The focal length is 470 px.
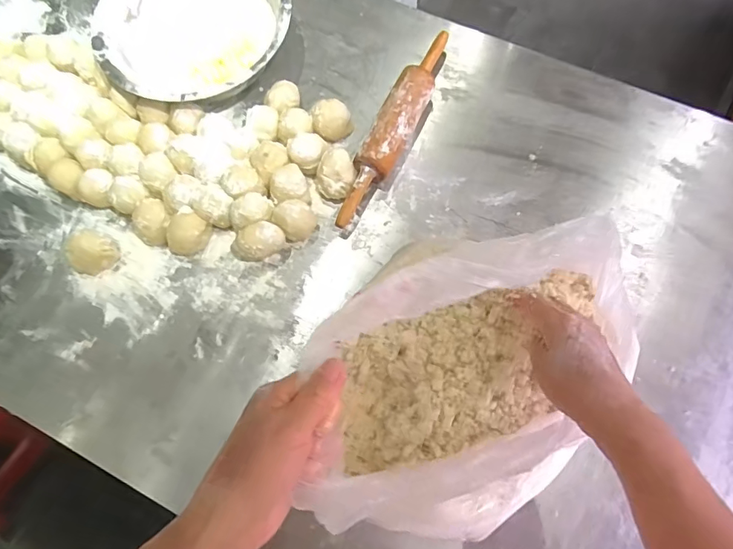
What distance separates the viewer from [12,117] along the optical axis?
68.5 centimetres

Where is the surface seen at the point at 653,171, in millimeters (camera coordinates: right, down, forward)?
(409, -147, 669)

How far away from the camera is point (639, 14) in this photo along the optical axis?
1.681m

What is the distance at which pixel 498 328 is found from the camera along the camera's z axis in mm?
487

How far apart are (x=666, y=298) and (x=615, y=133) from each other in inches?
9.79

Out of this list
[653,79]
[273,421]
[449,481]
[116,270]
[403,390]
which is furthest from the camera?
[653,79]

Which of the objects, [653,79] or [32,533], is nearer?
[32,533]

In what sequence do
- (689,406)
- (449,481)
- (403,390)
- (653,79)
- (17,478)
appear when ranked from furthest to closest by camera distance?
(653,79) > (17,478) > (689,406) > (403,390) > (449,481)

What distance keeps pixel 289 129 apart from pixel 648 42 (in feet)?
5.209

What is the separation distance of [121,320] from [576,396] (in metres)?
0.560

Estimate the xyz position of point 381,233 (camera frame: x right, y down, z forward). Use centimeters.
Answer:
(2.1, -5.7, 65.2)

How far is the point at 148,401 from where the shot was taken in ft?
1.939

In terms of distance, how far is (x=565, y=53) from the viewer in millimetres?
1703

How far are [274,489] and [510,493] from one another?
0.917 feet

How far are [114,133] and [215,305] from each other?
0.289 m

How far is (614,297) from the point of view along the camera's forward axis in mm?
454

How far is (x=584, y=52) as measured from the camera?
1.683 m

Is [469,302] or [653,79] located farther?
[653,79]

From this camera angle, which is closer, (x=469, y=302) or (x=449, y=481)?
(x=449, y=481)

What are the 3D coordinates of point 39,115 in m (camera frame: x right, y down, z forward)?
(-0.479, -0.232, 0.688)

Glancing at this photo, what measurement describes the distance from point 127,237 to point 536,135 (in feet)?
1.997

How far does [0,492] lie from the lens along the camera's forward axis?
1223 millimetres

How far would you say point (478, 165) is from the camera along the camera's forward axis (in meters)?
0.684
